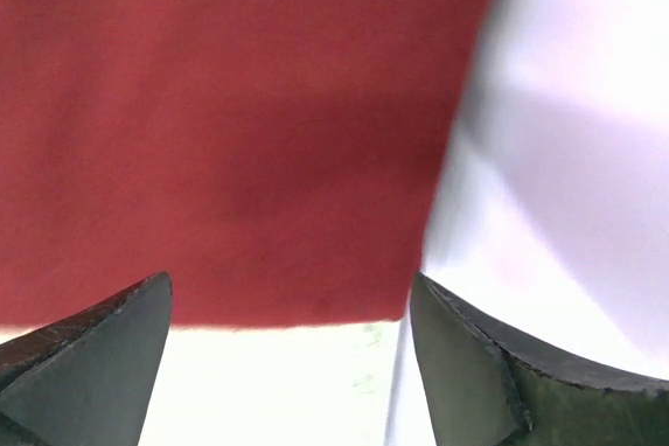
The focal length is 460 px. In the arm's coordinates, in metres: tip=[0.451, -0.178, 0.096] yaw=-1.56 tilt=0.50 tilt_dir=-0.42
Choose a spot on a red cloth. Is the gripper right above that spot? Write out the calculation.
Red cloth: pixel (223, 119)
Going straight down, the gripper lands at: (264, 216)
Offset right in the picture ≈ -0.015 m
Offset up in the picture ≈ 0.043 m
Picture right, in the arm's axes = (cos(yaw), sin(yaw)) = (cos(-1.56), sin(-1.56)) = (0.011, -1.000)
Picture up, in the arm's axes = (-sin(yaw), cos(yaw)) = (1.000, 0.011)
Move = offset right · picture right + offset up · picture up = -0.015 · (0.011, -1.000) + 0.043 · (1.000, 0.011) = (0.043, 0.015) m
New position = tip + move = (0.451, -0.178) + (0.043, 0.015) = (0.494, -0.163) m
Distance to move = √(0.043² + 0.015²) = 0.046 m
Lined up (within 0.02 m)? 0.046 ≥ 0.02, so no
